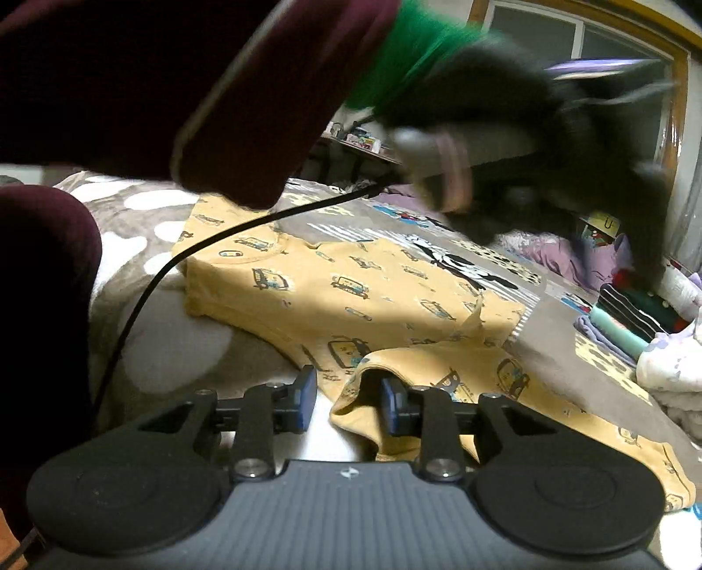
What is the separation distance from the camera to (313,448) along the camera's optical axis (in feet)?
0.410

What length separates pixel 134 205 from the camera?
0.963 feet

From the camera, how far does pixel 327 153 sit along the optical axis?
2.167 m

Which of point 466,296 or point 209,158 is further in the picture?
point 466,296

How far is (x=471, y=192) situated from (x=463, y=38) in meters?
0.063

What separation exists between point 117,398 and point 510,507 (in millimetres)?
148

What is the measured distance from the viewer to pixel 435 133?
0.107m

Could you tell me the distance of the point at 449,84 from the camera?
0.308 ft

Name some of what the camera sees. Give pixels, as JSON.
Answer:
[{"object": "grey cartoon blanket", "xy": [544, 324]}, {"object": "window", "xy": [614, 39]}, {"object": "dark red sleeve", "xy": [175, 79]}, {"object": "black cable", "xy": [140, 301]}]

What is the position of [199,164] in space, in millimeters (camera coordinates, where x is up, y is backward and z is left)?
(51, -109, 56)

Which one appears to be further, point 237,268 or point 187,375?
point 237,268

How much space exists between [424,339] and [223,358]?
0.139 meters

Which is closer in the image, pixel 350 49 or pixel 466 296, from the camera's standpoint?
pixel 350 49

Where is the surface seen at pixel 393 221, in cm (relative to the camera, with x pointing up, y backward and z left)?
(17.9, -75.6, -10.9)

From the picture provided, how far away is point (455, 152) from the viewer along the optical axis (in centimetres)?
10.7

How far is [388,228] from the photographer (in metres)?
0.633

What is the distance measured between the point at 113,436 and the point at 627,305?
59.7 centimetres

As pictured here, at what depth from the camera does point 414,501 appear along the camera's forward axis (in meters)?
0.047
